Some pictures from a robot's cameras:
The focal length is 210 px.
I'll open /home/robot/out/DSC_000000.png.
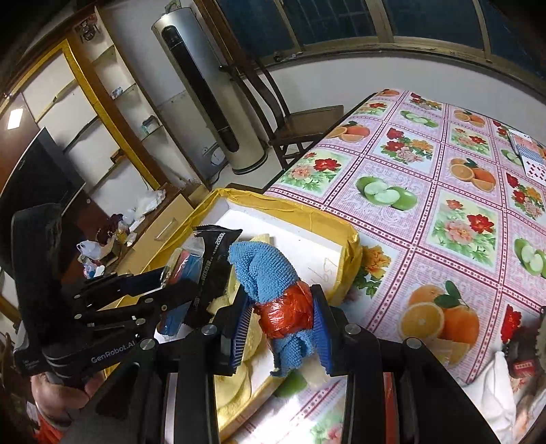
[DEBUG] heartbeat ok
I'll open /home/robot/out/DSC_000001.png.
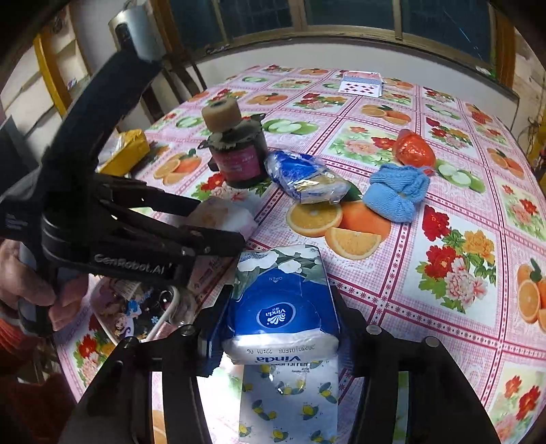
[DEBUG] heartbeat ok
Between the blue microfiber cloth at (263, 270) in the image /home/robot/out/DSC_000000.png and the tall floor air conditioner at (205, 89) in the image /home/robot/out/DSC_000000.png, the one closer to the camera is the blue microfiber cloth.
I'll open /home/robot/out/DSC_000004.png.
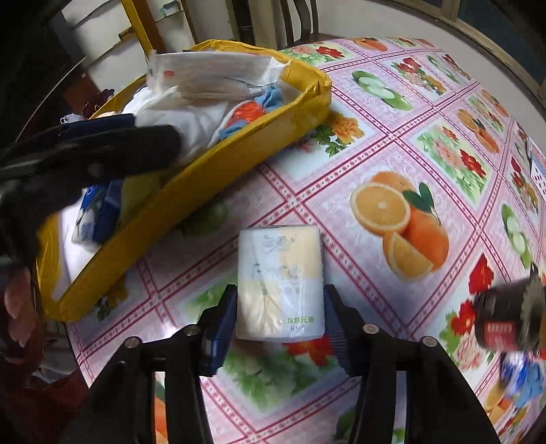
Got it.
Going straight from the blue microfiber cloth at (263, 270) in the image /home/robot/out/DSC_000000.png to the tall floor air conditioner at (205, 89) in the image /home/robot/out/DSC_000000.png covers 1748 mm.
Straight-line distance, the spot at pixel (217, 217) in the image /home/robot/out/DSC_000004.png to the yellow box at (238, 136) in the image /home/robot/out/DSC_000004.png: 62 mm.
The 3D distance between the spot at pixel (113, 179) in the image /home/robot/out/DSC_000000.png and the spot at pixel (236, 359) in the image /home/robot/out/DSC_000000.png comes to 1997 mm.
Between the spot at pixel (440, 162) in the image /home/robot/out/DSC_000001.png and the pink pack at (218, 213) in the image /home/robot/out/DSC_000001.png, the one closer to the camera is the pink pack at (218, 213) in the image /home/robot/out/DSC_000001.png.
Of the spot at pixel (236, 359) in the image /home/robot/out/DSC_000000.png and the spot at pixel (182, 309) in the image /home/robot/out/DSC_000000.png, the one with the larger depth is the spot at pixel (182, 309) in the image /home/robot/out/DSC_000000.png.
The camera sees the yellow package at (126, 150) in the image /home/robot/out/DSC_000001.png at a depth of 267 mm.
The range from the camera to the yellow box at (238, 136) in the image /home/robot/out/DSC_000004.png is 110 mm.
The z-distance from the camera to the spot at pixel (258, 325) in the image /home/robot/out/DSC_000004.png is 102 mm.
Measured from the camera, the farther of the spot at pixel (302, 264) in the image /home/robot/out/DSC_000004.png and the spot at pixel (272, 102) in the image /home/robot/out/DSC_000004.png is the spot at pixel (272, 102) in the image /home/robot/out/DSC_000004.png.
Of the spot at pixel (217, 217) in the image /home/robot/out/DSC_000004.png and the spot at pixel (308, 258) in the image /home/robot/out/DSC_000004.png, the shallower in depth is the spot at pixel (308, 258) in the image /home/robot/out/DSC_000004.png.
